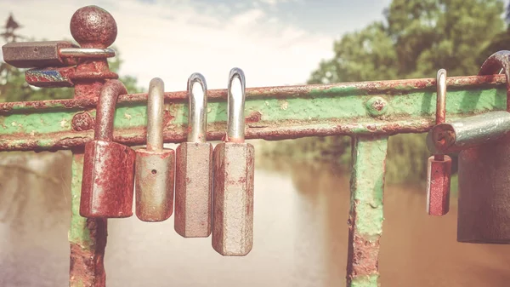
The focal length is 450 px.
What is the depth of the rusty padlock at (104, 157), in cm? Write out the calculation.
Opposite edges: (113, 79), (105, 217)
Actual size ≈ 8.4 cm
Size in the image = √((113 - 105)² + (217 - 79)²) = 138 px
Depth = focal length × actual size / size in the image = 450 × 8.4 / 138 = 27.4 cm
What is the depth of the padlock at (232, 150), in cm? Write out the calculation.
Opposite edges: (234, 67), (232, 256)
Actual size ≈ 11.1 cm
Size in the image = √((234 - 232)² + (256 - 67)²) = 189 px
Depth = focal length × actual size / size in the image = 450 × 11.1 / 189 = 26.4 cm
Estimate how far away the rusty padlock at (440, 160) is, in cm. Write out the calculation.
Opposite edges: (443, 68), (437, 216)
Actual size ≈ 9.1 cm
Size in the image = √((443 - 437)² + (216 - 68)²) = 148 px
Depth = focal length × actual size / size in the image = 450 × 9.1 / 148 = 27.7 cm
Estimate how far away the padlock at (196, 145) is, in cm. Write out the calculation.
Opposite edges: (196, 73), (192, 237)
Actual size ≈ 10.0 cm
Size in the image = √((196 - 192)² + (237 - 73)²) = 164 px
Depth = focal length × actual size / size in the image = 450 × 10.0 / 164 = 27.4 cm
